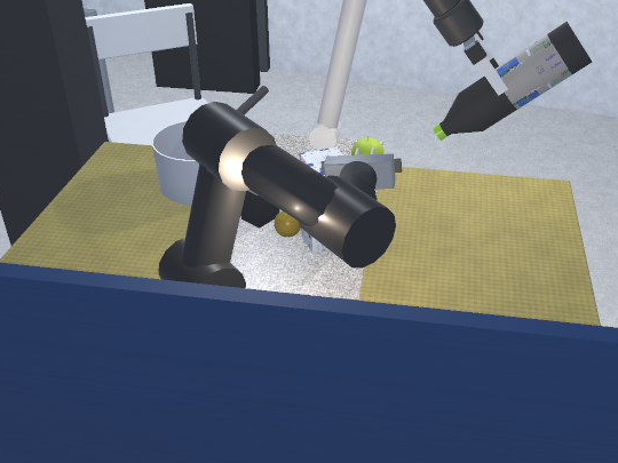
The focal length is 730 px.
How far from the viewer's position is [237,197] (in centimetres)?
110.0

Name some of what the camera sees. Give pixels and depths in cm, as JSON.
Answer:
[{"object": "ball", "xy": [286, 225], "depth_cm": 149.3}, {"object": "bottle", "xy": [519, 81], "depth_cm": 131.7}]

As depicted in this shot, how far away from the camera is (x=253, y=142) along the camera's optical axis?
1.048 m

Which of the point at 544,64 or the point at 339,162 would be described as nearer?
the point at 339,162

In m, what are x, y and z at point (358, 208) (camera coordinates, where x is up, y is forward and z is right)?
(0.032, 1.011, 0.069)

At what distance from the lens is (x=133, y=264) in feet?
4.798

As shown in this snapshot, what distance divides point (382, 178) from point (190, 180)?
56.2 cm

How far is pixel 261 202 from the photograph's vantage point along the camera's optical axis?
1.530 m

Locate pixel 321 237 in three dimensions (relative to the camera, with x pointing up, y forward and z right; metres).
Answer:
(-0.008, 1.051, 0.017)

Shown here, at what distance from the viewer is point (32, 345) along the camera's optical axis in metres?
0.760

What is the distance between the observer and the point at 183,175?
5.235 ft

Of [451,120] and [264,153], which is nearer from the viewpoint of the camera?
[264,153]

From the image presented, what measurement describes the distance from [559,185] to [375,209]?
0.840 metres

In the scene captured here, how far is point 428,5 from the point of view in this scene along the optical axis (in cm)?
129.7

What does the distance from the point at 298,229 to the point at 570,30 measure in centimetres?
64.4

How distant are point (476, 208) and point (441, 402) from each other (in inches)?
38.22

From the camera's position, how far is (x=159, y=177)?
1655 millimetres

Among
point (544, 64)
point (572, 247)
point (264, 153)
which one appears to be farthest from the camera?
point (572, 247)
